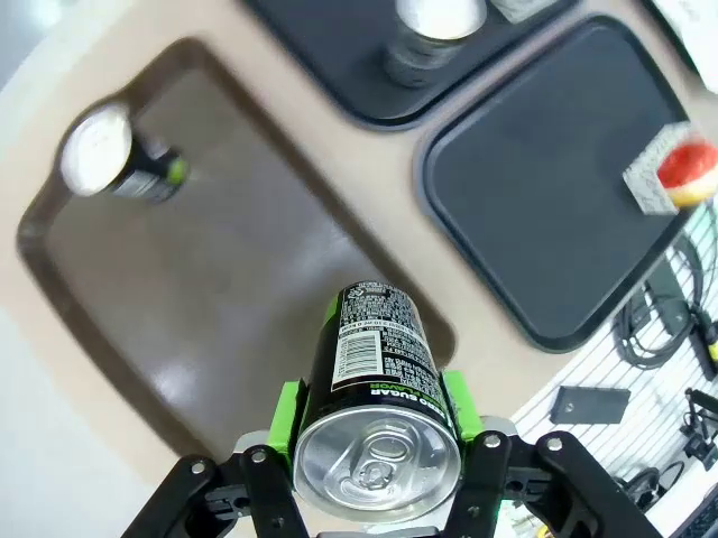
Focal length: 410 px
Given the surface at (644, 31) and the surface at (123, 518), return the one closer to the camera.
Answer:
the surface at (644, 31)
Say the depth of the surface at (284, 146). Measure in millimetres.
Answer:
341 millimeters
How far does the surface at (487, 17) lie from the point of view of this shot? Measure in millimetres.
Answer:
333 millimeters
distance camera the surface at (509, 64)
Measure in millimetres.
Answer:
342 millimeters
